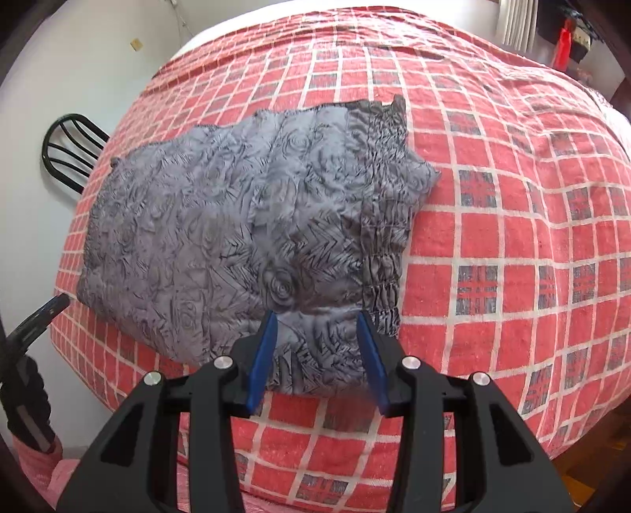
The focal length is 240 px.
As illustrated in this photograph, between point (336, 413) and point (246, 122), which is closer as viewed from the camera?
point (336, 413)

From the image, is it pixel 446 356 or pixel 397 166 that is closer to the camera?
pixel 446 356

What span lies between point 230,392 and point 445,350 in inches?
6.56

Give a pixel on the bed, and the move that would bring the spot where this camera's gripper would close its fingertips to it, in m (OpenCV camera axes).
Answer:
[512, 236], offset (0.187, -0.058, 0.045)

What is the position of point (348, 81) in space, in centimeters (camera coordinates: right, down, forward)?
(4.7, -25.9, 28.2)

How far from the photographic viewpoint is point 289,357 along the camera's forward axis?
0.155 m

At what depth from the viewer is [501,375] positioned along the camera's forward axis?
14.4 cm

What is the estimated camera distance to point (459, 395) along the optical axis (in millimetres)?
62

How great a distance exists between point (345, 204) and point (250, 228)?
0.233 feet

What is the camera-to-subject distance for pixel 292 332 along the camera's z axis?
0.160 m

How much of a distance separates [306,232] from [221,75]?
0.481m

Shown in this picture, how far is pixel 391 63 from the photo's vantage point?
0.924 feet

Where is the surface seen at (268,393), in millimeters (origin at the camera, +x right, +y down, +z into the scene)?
(-40, 114, 181)

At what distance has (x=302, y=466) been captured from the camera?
152mm

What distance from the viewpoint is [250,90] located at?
327mm

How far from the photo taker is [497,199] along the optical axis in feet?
0.615

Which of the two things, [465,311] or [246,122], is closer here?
[465,311]

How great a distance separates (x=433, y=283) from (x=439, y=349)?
0.055 m
